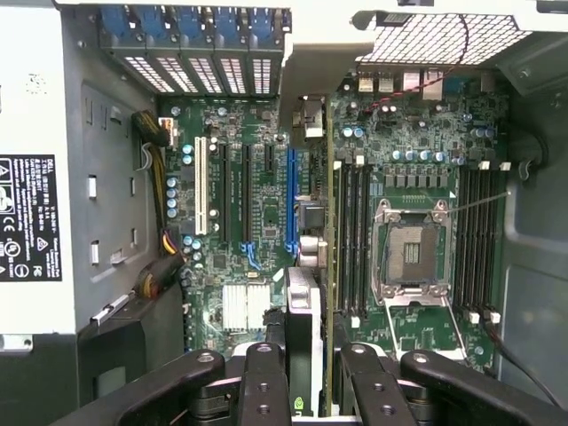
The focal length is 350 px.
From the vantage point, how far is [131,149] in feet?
0.855

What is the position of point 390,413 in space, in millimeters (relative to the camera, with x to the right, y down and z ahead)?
(23, 43, 76)

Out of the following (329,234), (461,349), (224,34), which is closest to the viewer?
(329,234)

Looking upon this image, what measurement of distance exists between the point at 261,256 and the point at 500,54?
254 millimetres

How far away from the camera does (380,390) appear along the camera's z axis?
8.5 cm

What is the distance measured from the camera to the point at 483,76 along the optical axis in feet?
0.978

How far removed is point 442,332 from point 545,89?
0.230 metres

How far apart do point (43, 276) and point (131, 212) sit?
0.299 feet

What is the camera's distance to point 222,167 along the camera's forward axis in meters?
0.314

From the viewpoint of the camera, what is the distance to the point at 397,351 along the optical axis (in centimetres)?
33.8

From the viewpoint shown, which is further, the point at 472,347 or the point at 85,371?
the point at 472,347

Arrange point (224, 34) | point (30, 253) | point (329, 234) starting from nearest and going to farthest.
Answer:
point (329, 234) < point (30, 253) < point (224, 34)

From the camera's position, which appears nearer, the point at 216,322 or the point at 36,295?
the point at 36,295

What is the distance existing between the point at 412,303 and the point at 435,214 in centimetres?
8.7

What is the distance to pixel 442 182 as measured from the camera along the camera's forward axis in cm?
32.6

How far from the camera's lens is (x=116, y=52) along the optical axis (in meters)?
0.211

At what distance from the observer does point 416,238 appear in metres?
0.332

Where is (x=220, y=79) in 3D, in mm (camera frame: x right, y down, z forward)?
(-48, -105, 266)

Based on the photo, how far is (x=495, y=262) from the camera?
0.341 m

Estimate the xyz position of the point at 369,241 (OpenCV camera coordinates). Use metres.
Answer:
(0.082, 0.023, 0.331)

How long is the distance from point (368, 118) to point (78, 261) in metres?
0.259

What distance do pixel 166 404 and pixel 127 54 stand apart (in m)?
0.205

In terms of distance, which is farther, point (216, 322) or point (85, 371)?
point (216, 322)
